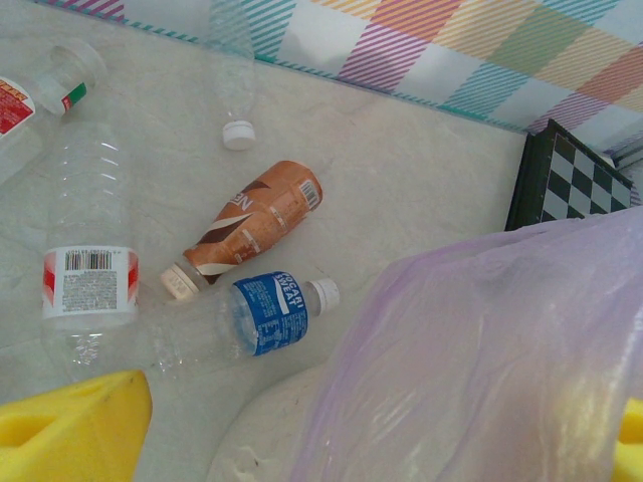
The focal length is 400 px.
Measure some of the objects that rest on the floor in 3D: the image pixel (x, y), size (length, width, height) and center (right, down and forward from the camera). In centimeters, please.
- clear plastic bottle: [218, 327], [15.7, 6.6, 6.3], [-6.1, 6.3, 33.1] cm
- brown bottle: [277, 201], [15.3, 5.5, 6.4], [-7.2, -0.7, 35.3] cm

